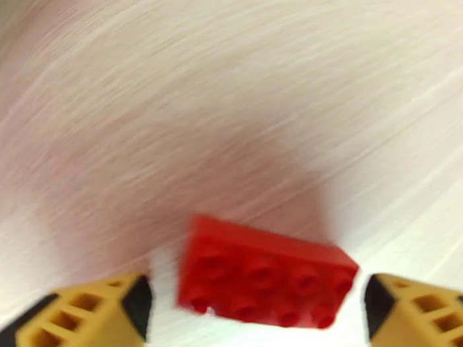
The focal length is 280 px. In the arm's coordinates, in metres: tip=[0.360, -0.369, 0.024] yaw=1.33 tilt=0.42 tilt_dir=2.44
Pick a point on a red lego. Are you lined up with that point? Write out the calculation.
Red lego: pixel (266, 271)
Spot straight below the gripper: (261, 291)
Error right in the picture ≈ -0.001 m
Error up in the picture ≈ 0.013 m
Picture right, in the arm's axes = (cos(yaw), sin(yaw)) = (cos(1.33), sin(1.33)) = (0.238, 0.971)
Picture up, in the arm's axes = (-sin(yaw), cos(yaw)) = (-0.971, 0.238)
Move = error right × picture right + error up × picture up = -0.001 × (0.238, 0.971) + 0.013 × (-0.971, 0.238) = (-0.013, 0.002) m
New position = tip + move = (0.360, -0.369) + (-0.013, 0.002) = (0.347, -0.367) m
Length of the move = √((-0.013)² + 0.002²) = 0.013 m
Lined up (within 0.02 m)? 0.013 < 0.02, so yes
